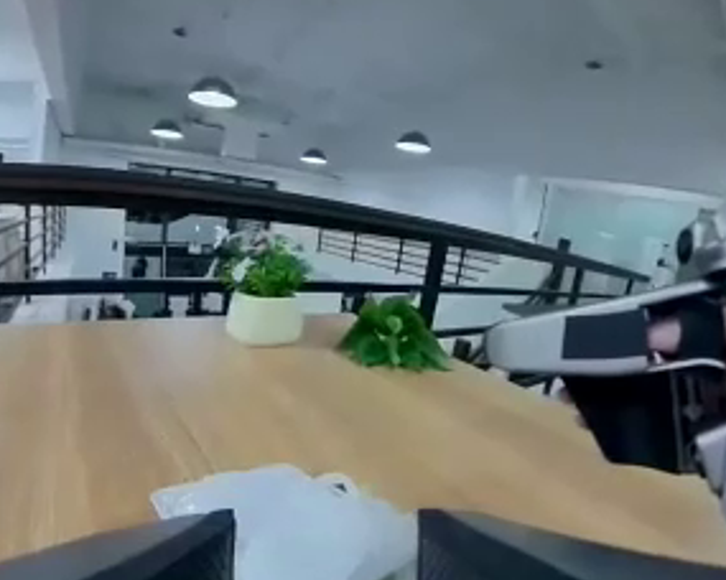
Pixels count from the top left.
1. How far is the point at 385,423 from me, looking through this camera?
40.4 centimeters
2. Say which is nearer to the lens: the point at 332,337 or the point at 648,454.
the point at 648,454
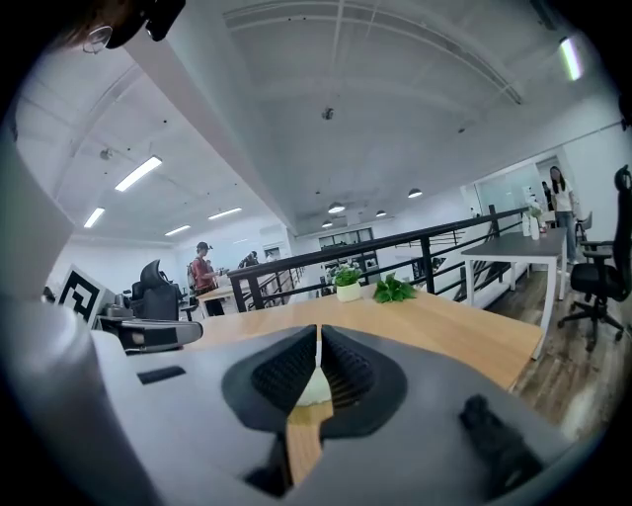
3. How far is the point at 403,292 from me, looking through this camera?
56.7 centimeters
4. Say which is nearer to the lens: the point at 365,136 or the point at 241,188.
the point at 365,136
